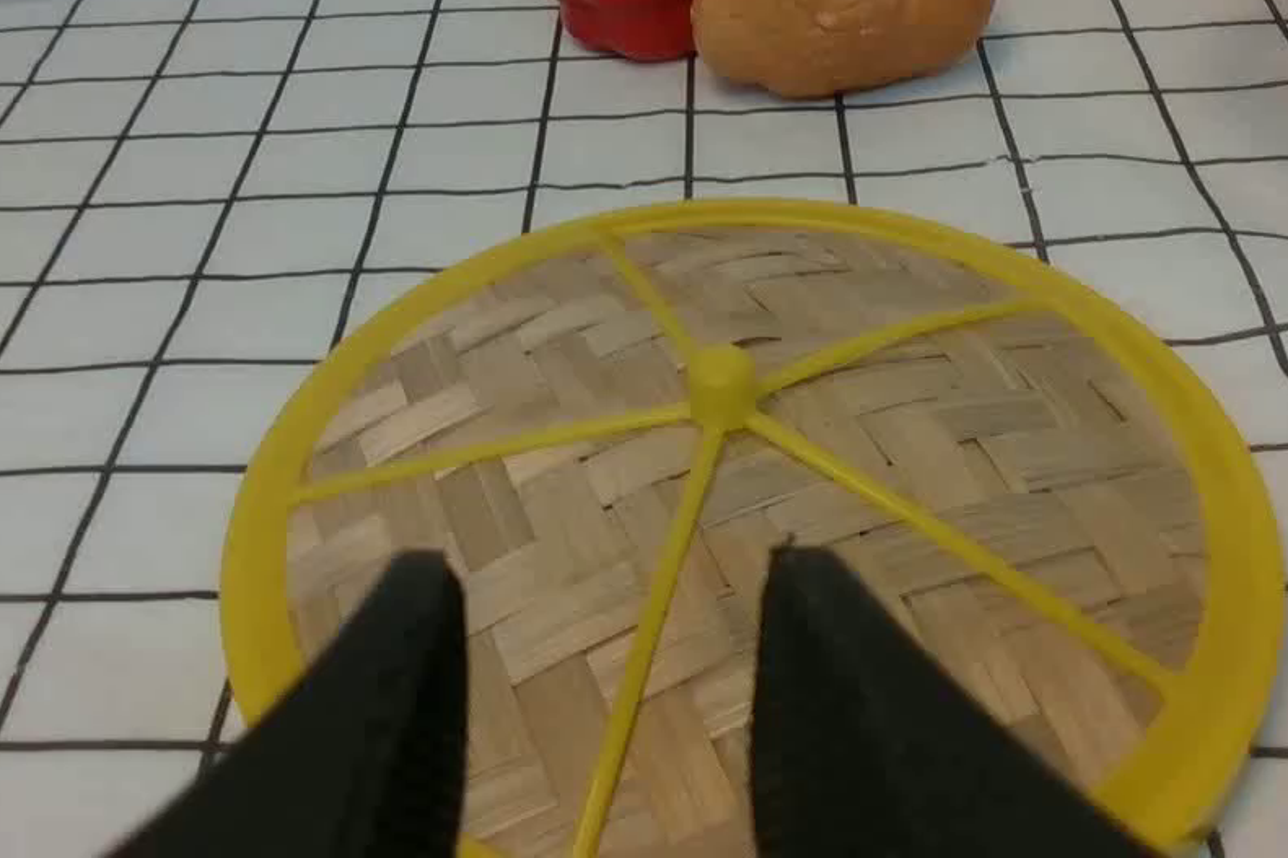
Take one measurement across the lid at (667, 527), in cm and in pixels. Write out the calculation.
Actual size ≈ 21.5 cm
Opposite edges: (228, 527), (1277, 527)
Size in the image = 1277 - 228 = 1049 px
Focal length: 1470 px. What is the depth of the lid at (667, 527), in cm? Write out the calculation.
Distance = focal length * actual size / size in the image = 1470 * 21.5 / 1049 = 30.1 cm
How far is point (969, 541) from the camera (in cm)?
27.8
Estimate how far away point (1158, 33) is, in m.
0.47
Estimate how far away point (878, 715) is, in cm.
8.8
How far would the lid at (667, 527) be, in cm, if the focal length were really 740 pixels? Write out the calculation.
Distance = focal length * actual size / size in the image = 740 * 21.5 / 1049 = 15.2 cm
